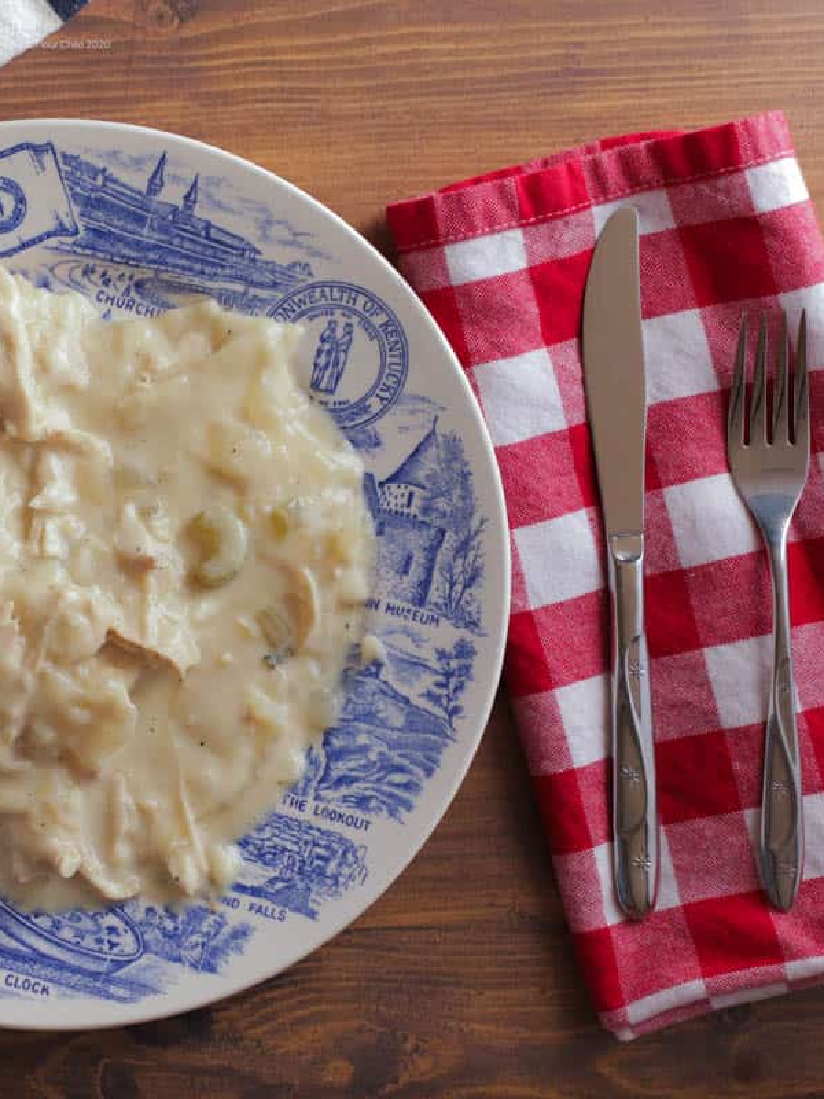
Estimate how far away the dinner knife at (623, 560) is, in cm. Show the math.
Edge pixels: (610, 215), (628, 918)
Real size across the view ≈ 21.4 cm
Size in the image = √((628 − 610)² + (918 − 215)²) = 703 px
Focal length ≈ 2420 px
Distance = focal length × real size / size in the image = 2420 × 21.4 / 703 = 73.7 cm
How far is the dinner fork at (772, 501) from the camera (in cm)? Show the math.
Edge pixels: (768, 319), (768, 906)
Real size across the view ≈ 17.8 cm
Size in the image = 906 − 319 = 587 px
Distance = focal length × real size / size in the image = 2420 × 17.8 / 587 = 73.4 cm
